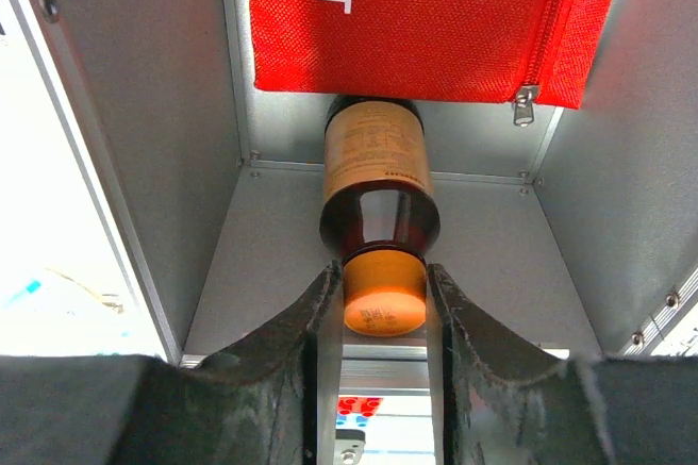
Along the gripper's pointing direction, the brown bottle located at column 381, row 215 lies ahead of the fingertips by 2 cm.
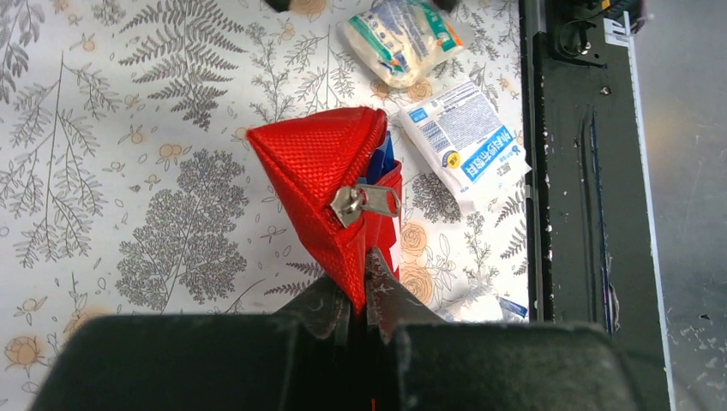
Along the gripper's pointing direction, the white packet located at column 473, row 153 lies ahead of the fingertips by 17 cm.
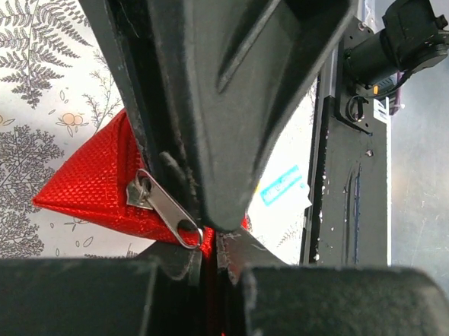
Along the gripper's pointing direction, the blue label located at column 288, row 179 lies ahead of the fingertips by 14 cm.
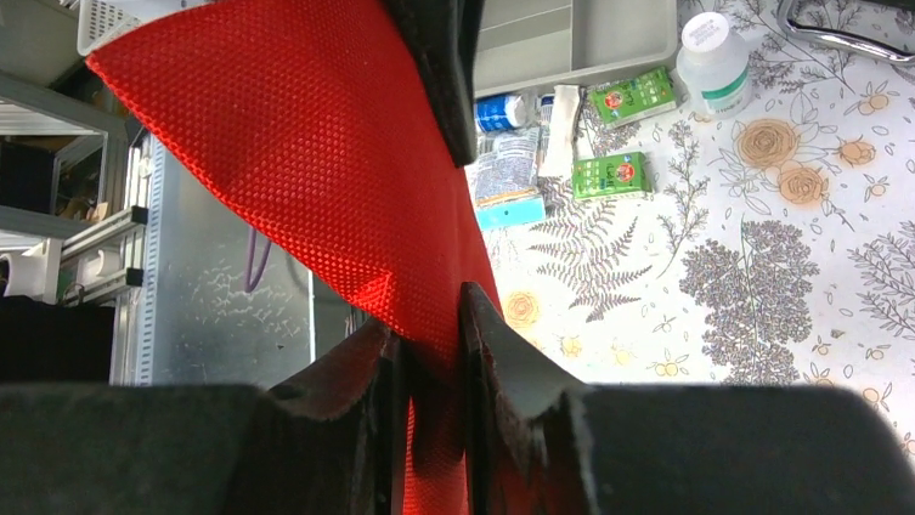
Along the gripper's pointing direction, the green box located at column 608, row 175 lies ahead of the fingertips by 24 cm.
